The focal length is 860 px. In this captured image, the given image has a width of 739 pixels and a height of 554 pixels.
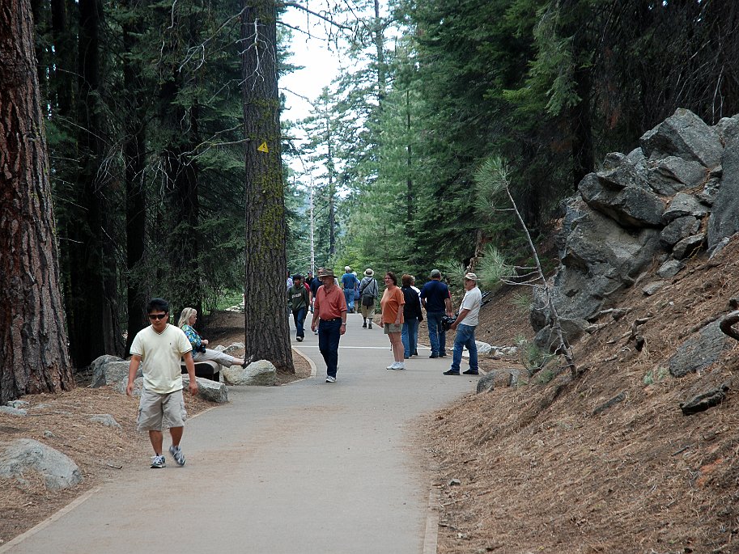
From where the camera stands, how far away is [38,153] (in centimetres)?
1174

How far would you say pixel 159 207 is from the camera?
2732 cm

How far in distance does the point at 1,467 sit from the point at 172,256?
18.9m

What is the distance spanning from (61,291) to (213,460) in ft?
15.5

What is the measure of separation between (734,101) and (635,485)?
32.1ft

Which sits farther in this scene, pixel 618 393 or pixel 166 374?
pixel 166 374

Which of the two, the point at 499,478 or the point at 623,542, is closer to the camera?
the point at 623,542

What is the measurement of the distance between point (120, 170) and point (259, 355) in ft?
31.7

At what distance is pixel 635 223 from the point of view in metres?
11.0

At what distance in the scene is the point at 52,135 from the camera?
17.2 m

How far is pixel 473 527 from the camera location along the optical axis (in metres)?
6.23

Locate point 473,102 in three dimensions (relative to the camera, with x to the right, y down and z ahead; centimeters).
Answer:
(303, -511, 2501)

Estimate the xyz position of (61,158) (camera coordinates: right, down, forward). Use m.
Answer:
(-6.78, -2.61, 18.81)

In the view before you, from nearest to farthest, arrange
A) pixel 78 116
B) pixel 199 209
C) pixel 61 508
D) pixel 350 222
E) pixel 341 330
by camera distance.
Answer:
1. pixel 61 508
2. pixel 341 330
3. pixel 78 116
4. pixel 199 209
5. pixel 350 222

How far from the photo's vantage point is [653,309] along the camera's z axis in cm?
906

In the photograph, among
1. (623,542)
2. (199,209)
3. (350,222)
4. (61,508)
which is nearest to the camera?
(623,542)

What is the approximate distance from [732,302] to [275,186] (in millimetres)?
10396

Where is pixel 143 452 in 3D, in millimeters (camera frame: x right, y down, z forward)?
(-2518, 1958, 9511)

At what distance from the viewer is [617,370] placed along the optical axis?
805cm

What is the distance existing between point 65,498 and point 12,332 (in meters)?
4.77

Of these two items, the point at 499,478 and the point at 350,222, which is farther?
the point at 350,222

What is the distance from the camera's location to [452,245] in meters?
30.7

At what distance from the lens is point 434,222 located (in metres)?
30.5
